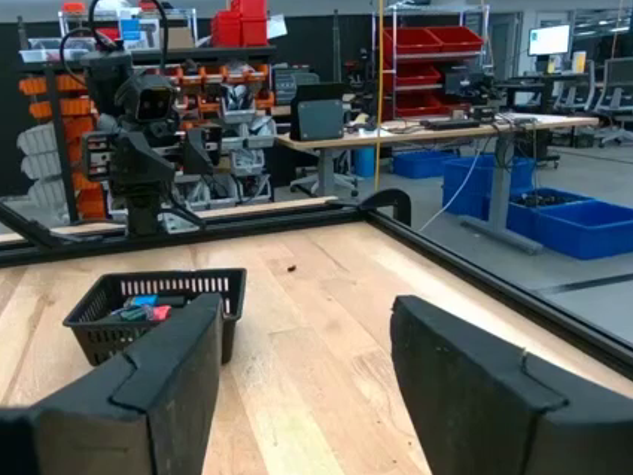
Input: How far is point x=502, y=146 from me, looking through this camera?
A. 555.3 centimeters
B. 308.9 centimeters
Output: B.
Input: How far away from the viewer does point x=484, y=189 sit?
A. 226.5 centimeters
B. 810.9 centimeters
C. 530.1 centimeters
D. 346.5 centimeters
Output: D.
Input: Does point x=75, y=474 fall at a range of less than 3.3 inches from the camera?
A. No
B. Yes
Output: B.
